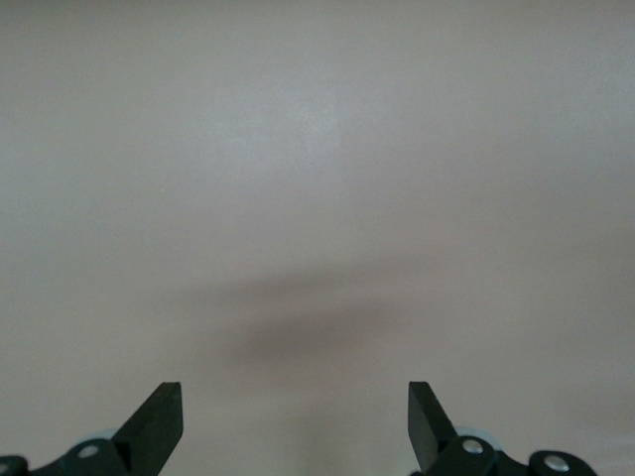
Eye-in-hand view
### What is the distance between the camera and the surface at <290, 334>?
60.6cm

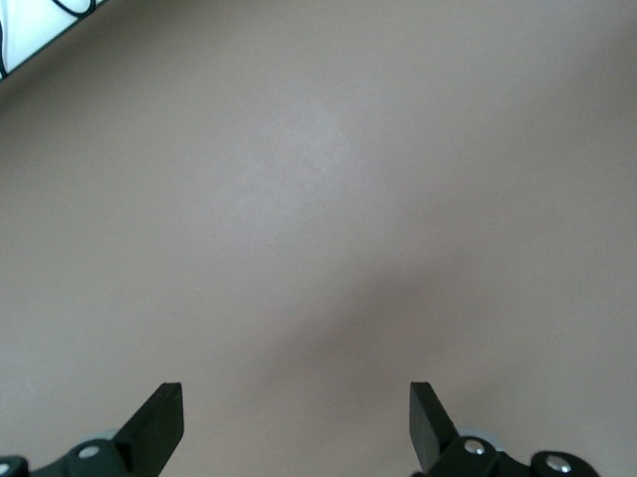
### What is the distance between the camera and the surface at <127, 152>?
48.5cm

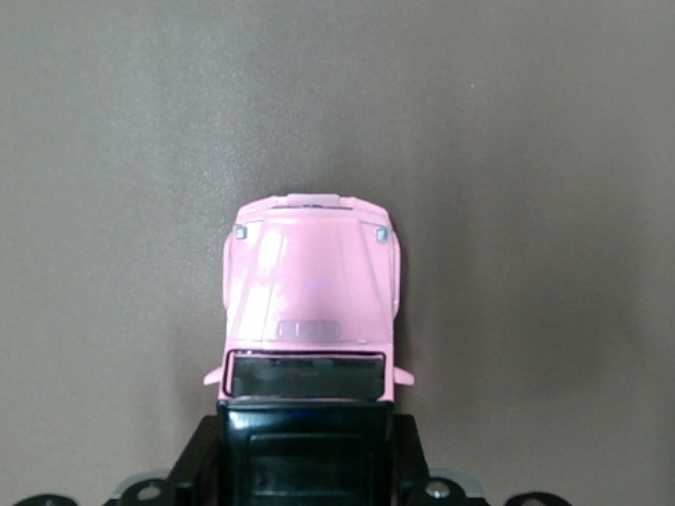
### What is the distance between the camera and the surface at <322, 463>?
13.5cm

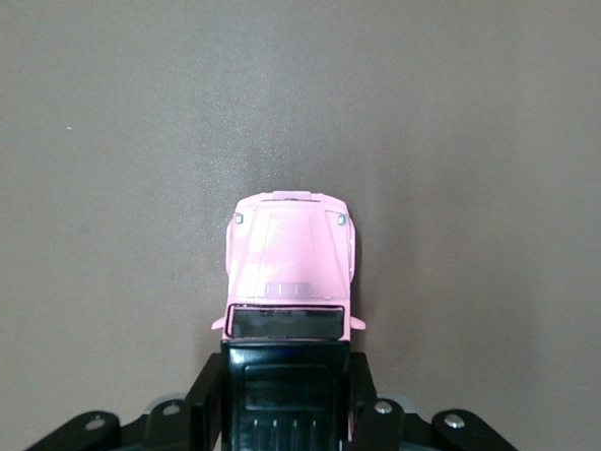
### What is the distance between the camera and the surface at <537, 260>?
17.1cm

